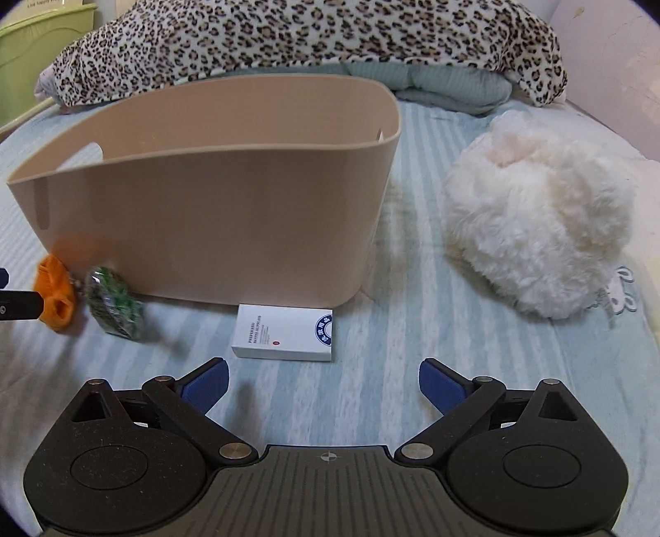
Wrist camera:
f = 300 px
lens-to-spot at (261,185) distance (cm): 12
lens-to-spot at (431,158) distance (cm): 38
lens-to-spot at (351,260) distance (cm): 17
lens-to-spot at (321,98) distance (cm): 25
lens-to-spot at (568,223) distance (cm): 16
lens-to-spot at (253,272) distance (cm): 16
